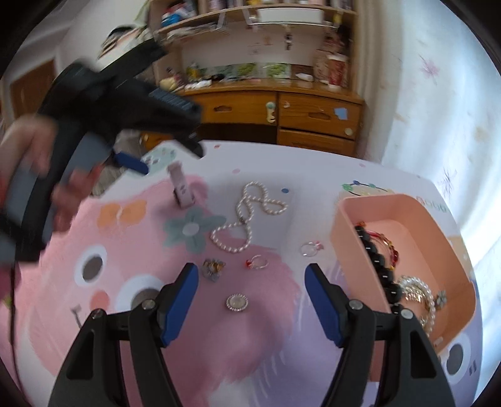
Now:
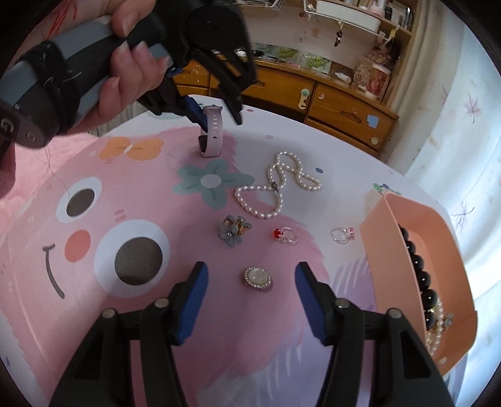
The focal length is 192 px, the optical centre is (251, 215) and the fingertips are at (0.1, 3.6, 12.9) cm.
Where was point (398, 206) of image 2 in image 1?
[362, 206]
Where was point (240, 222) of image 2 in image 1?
[215, 263]
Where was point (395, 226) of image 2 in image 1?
[352, 231]
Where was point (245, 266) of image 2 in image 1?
[226, 295]
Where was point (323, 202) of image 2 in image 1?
[290, 221]
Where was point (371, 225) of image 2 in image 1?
[338, 231]
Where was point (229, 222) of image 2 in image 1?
[208, 263]
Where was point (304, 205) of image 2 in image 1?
[272, 230]
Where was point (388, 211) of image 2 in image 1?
[344, 219]
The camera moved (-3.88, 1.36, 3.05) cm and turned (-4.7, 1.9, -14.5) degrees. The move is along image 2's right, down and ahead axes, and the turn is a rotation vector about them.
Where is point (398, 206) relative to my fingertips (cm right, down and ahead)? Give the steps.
In image 1: (362, 206)
Lens distortion: too large to triangulate
Depth by eye ≈ 15.9 cm
Right of the camera ≈ 15.5 cm
Down from the camera ≈ -1.0 cm
Offset = (right, down, depth) − fingertips = (15.5, -1.0, 15.9) − (0.1, 3.6, 12.9) = (15.4, -4.6, 3.0) cm
If I closed now, would that point be between the fingertips? no
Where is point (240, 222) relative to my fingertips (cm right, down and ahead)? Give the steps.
In image 1: (215, 263)
Lens distortion: small
Without the rotation = (215, 263) rotated by (4.7, -1.9, 14.5) degrees = (200, 236)
Parallax in x = 200 − 240 = -40 px
Pixels from centre = 200 − 251 = -51 px
Depth = (focal length × move right − pixels from centre × move ahead) / parallax = (192 × (-3.88) − (-51) × 3.05) / (-40) = (-744.96 − (-155.55)) / (-40) = -589.41 / (-40) = 14.7 cm
Right of the camera = (x − centre x) × depth / focal length = (240 − 251) × 14.7 / 192 = -0.8 cm
Down from the camera = (y − centre y) × depth / focal length = (222 − 215) × 14.7 / 192 = 0.5 cm
Offset = (right, down, depth) − fingertips = (-0.8, 0.5, 14.7) − (0.1, 3.6, 12.9) = (-0.9, -3.1, 1.8) cm
If I closed now, would that point be between the fingertips? no
